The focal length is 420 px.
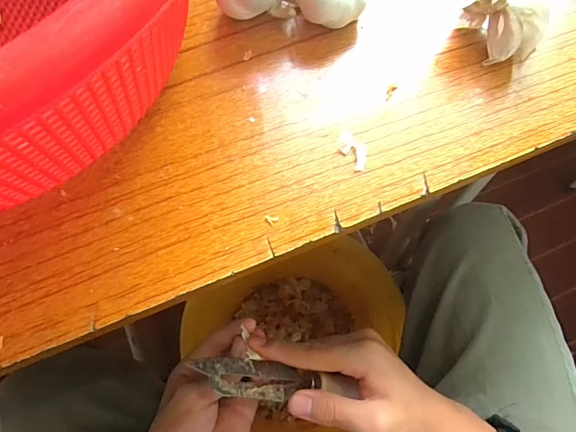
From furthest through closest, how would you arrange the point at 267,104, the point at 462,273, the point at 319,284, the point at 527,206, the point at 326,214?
1. the point at 527,206
2. the point at 319,284
3. the point at 462,273
4. the point at 267,104
5. the point at 326,214

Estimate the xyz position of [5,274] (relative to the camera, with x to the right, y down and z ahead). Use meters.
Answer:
(-0.152, 0.031, 0.227)

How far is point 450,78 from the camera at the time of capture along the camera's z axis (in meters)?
0.277

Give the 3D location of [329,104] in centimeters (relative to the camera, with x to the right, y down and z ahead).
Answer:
(2.7, -7.1, 26.7)

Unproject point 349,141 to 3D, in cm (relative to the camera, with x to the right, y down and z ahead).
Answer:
(3.7, -4.5, 25.4)

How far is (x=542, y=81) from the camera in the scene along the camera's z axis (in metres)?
0.275

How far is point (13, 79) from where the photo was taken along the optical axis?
122 millimetres

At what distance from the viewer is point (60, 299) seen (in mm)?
223

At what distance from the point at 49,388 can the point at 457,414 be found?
35.6 centimetres

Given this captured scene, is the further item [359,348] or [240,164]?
[359,348]

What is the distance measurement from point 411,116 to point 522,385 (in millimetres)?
272

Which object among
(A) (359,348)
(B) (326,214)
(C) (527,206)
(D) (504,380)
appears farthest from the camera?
(C) (527,206)

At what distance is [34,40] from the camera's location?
0.124 m

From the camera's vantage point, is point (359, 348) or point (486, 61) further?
point (359, 348)

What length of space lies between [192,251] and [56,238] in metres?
0.076

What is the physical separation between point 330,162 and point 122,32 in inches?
5.63

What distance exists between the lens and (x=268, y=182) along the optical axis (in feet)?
0.811

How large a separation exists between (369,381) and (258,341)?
0.091 meters

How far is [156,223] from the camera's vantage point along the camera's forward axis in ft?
0.779

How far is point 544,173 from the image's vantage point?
116.7cm

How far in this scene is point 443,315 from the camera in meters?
0.425

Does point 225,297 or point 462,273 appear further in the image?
point 225,297

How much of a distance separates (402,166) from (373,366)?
154mm
